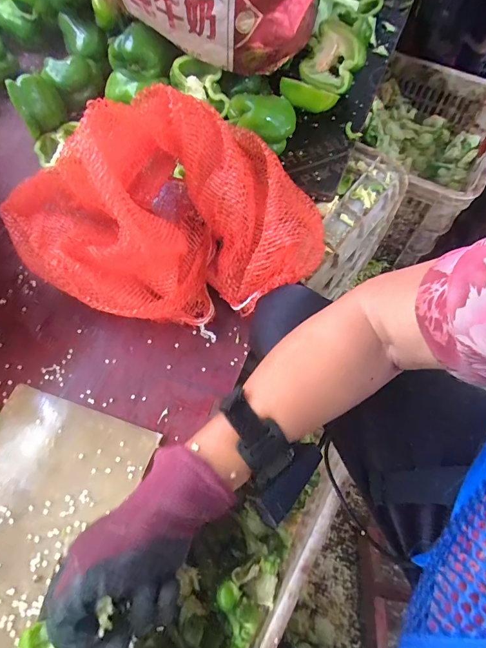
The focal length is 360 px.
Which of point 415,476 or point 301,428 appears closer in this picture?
point 301,428

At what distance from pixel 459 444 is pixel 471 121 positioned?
87.2 centimetres

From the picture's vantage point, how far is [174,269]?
0.407 m

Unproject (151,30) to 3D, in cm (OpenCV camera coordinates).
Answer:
(-13.1, -41.9, 50.8)

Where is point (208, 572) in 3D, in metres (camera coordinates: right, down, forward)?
(-0.043, 0.309, 0.464)

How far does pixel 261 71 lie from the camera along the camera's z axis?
558 mm

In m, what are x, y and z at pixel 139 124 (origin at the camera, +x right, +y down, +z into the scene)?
(-0.109, -0.209, 0.376)

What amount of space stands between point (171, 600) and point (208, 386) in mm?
209

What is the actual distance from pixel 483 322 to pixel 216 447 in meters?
0.194

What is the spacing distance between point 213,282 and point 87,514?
288mm

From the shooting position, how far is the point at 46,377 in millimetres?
437

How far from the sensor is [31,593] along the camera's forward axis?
35.0 cm

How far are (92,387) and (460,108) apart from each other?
99.9 cm

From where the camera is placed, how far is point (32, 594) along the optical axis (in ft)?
1.147

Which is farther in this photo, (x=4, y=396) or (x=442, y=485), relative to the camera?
(x=4, y=396)

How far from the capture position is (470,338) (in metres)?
0.208

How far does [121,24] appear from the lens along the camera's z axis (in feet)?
1.850

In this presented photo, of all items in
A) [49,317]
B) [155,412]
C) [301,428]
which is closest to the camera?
[301,428]

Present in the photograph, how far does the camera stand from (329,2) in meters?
0.641

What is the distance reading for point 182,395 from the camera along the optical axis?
425 millimetres

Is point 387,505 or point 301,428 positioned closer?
point 301,428

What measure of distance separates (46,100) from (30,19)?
0.660 feet

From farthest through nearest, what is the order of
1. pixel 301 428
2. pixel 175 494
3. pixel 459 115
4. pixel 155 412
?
pixel 459 115 > pixel 155 412 > pixel 301 428 > pixel 175 494
